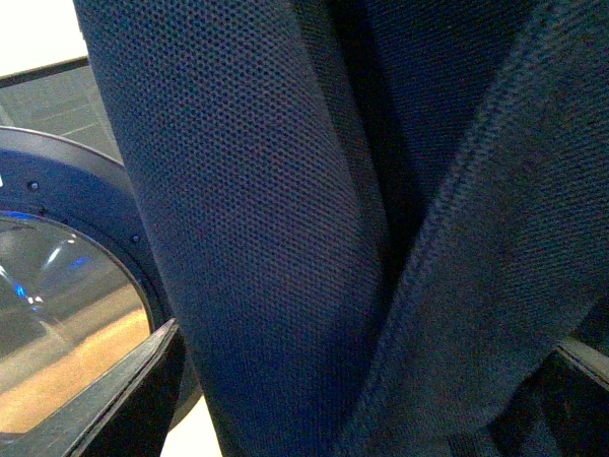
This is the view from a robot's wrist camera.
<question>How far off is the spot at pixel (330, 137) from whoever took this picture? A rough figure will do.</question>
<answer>0.07 m.</answer>
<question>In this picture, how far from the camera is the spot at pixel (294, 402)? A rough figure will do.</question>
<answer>Around 0.07 m.</answer>
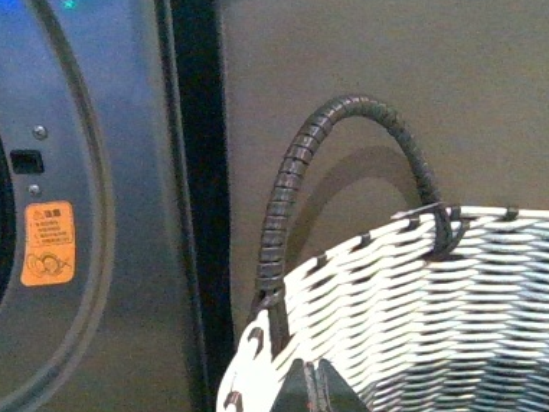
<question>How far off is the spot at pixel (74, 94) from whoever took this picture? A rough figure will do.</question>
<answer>0.31 m.</answer>
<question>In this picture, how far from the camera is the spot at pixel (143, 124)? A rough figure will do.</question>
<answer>Around 0.32 m.</answer>
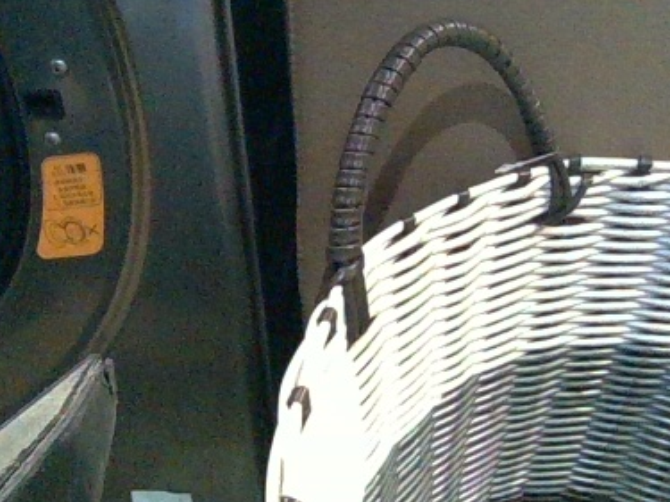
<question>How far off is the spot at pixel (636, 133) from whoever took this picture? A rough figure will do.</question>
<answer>0.34 m.</answer>
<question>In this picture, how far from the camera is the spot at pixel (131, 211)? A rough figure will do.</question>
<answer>Around 0.36 m.</answer>
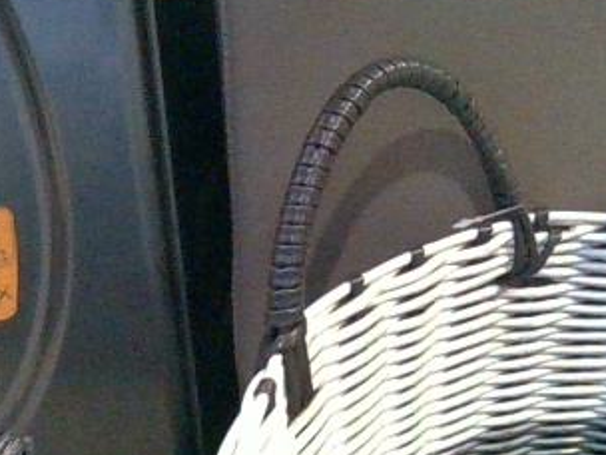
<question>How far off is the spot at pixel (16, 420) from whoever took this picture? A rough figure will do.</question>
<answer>0.40 m.</answer>
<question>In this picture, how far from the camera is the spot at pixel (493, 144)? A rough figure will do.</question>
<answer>Around 0.33 m.</answer>
